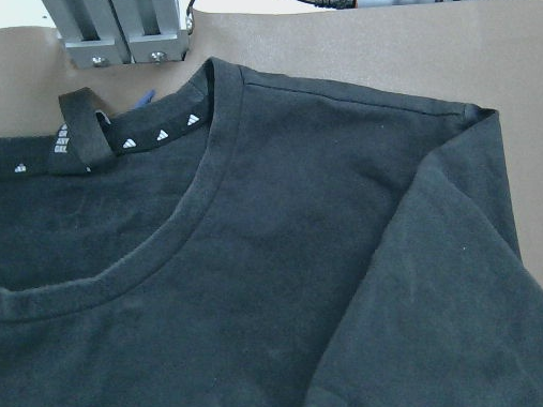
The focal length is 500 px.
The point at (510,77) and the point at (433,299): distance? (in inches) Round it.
Around 6in, point to point.
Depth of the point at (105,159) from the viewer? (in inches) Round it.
Roughly 10in from the viewpoint.
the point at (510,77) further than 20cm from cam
yep
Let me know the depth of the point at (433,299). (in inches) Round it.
10in, roughly.
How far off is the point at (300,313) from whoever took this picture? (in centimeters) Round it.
25cm from the camera.
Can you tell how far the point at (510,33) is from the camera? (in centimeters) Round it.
About 31cm from the camera.
